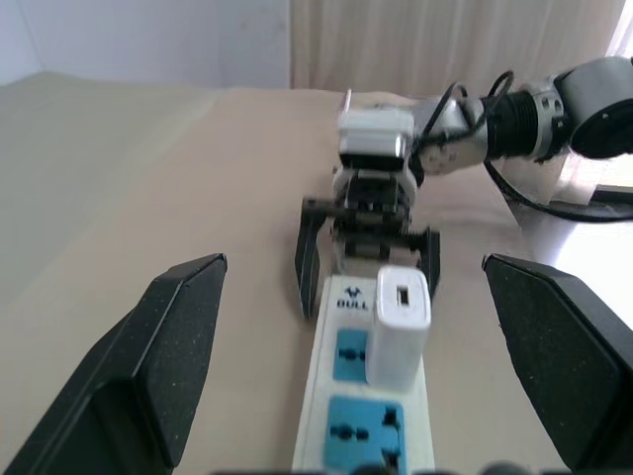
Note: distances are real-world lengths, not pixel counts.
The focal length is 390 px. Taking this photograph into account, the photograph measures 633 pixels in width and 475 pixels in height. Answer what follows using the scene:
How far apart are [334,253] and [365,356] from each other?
0.12m

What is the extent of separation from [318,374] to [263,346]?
0.234ft

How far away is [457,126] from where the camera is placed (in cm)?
31.8

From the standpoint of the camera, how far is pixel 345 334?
0.663 ft

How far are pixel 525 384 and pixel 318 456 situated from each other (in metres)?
0.10

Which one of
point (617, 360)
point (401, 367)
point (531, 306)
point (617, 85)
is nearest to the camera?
point (617, 360)

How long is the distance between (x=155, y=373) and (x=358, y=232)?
9.13 inches

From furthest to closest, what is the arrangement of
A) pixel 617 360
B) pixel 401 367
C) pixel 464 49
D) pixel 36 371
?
pixel 464 49
pixel 36 371
pixel 401 367
pixel 617 360

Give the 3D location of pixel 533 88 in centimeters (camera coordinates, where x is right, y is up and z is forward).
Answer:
(17.9, 12.4, 31.8)

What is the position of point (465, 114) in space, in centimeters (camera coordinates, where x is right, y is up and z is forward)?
(12.5, 10.4, 32.5)

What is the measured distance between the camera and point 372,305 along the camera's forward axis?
8.63 inches

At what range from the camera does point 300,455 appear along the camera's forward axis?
0.16 metres

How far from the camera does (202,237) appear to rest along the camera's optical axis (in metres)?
0.34

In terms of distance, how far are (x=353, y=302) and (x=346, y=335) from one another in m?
0.03

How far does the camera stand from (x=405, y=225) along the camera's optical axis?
284mm

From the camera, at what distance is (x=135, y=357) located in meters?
0.06

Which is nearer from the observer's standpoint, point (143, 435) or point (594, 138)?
point (143, 435)

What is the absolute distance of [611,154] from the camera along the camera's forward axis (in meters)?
0.31

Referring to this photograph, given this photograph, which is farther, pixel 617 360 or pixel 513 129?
pixel 513 129

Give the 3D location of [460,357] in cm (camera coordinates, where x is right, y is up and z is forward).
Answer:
(9.0, -7.4, 24.3)

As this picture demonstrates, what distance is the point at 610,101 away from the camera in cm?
28.5

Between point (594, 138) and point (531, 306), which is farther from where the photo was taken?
point (594, 138)

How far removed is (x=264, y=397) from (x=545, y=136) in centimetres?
29.1
